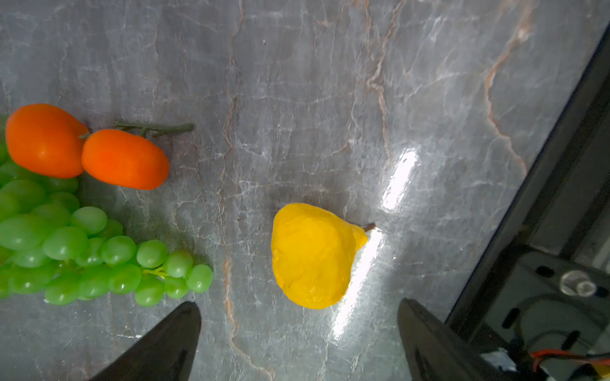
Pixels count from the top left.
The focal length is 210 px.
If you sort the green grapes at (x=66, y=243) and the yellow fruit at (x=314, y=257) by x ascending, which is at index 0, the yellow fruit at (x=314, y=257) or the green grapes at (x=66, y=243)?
The green grapes.
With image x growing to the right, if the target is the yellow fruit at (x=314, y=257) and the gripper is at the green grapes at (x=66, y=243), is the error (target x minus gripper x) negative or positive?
Positive.
